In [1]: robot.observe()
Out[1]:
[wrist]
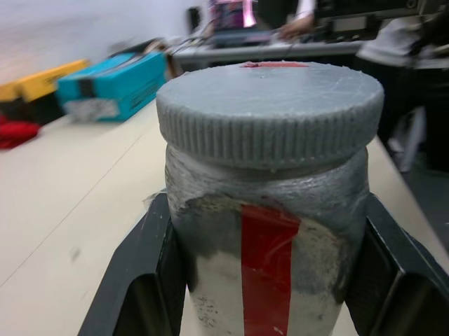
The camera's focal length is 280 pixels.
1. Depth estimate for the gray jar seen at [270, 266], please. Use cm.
6.1 cm
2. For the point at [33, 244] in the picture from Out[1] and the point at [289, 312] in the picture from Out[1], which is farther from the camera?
the point at [33, 244] in the picture from Out[1]
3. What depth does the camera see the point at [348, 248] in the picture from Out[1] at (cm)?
6.2 cm
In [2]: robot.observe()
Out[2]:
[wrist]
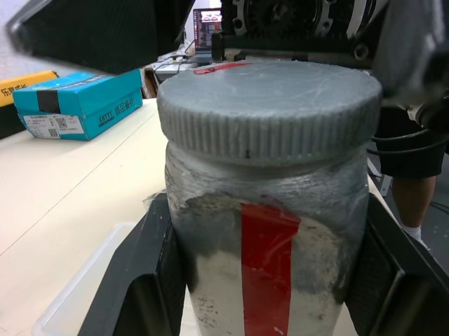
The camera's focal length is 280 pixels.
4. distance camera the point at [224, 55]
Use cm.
11.2 cm
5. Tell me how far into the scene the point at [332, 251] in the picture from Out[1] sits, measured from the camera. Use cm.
6.1 cm
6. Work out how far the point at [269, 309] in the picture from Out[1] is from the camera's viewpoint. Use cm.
6.8 cm
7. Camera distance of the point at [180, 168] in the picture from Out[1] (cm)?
6.0 cm
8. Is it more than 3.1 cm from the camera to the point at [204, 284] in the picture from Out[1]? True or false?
true
